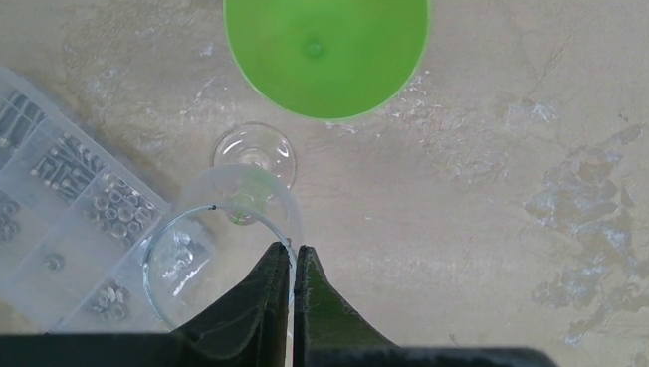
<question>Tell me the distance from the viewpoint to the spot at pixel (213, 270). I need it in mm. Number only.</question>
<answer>358</answer>
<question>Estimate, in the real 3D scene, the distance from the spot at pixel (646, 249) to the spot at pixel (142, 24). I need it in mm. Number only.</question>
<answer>463</answer>
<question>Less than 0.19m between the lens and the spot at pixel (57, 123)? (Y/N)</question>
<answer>N</answer>
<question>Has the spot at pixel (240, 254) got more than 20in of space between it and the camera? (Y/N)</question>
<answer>N</answer>
